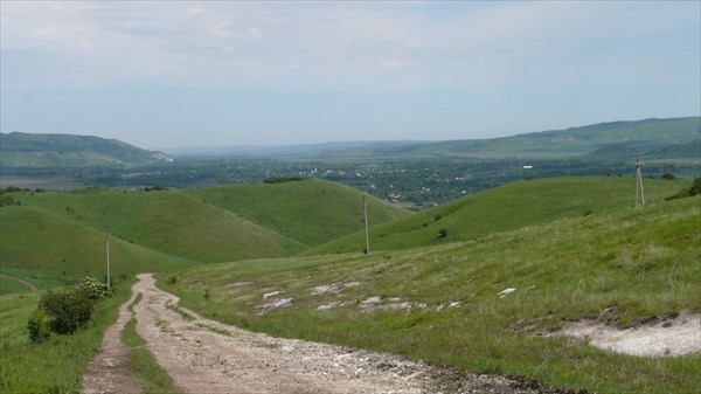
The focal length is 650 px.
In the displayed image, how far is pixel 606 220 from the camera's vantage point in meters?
46.2

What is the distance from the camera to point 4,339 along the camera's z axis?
52562 millimetres

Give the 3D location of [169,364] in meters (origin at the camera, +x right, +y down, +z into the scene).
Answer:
(-6.58, 6.09, 23.78)

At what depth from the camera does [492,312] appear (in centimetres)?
2688

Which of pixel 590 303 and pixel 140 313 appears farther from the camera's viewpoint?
pixel 140 313

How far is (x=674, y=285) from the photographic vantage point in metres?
23.6

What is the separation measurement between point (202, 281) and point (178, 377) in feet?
195

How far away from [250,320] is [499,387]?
22113 millimetres

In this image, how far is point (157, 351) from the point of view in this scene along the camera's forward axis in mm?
27516

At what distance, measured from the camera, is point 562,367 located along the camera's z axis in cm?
1705

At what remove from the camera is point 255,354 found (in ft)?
83.1

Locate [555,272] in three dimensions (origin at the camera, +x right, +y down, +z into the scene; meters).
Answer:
(9.97, 3.69, 31.72)

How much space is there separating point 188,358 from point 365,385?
954cm

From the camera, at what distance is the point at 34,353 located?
2959 cm

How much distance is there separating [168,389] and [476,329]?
12.1m

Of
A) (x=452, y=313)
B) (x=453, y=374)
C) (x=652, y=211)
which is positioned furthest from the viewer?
(x=652, y=211)

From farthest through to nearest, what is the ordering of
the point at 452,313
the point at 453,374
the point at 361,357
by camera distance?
the point at 452,313, the point at 361,357, the point at 453,374

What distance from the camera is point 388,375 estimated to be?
1944 centimetres

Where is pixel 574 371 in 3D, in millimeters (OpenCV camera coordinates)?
(5647, 4394, 16469)

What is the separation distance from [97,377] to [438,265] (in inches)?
1126

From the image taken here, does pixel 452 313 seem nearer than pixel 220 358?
No

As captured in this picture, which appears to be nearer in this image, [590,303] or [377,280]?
[590,303]

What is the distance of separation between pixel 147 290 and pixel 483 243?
40773 mm
